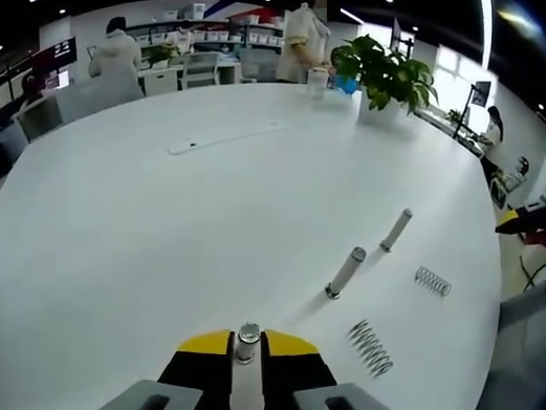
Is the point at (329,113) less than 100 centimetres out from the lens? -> yes
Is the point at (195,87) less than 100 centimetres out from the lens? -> no
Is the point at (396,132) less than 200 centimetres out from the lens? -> yes
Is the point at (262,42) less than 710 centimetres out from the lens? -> yes
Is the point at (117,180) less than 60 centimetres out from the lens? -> yes
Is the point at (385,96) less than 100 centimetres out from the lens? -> yes
